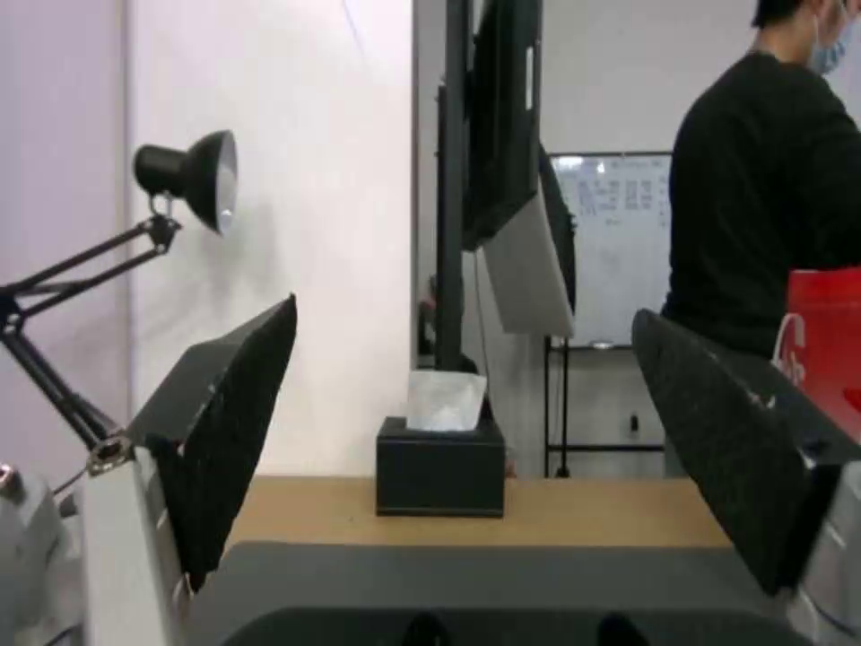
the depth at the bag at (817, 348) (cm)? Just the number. 47.0
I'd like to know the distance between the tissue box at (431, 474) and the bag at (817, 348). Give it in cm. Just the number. 49.3
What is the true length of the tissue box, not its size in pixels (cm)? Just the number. 20.0
